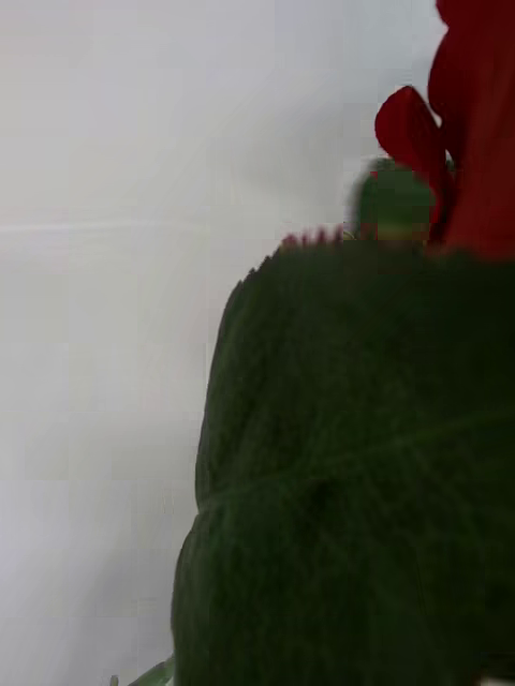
Where along the depth axis is pixel (392, 16), counting from the camera in m? Leave out the unit.

0.199

Depth to pixel (65, 343), please. I need it in m. Leave out the unit.

0.170

Estimate depth: pixel (295, 223). I need it in m. Leave out the unit.

0.198

What's the 3D distance pixel (65, 343) to pixel (392, 16) in m? Leave out the unit.

0.214

Estimate the camera's range to pixel (68, 205). I need it in m. Leave out the unit.

0.162

Please report the distance between the lens and pixel (186, 229). I need it in m. Leave out the unit.

0.180

Can you estimate how far pixel (186, 229) is from pixel (288, 208) in m? Leave out the unit.

0.049

How long would a straight line from pixel (90, 545) to pixel (68, 205) be in m? Leave out the unit.

0.147

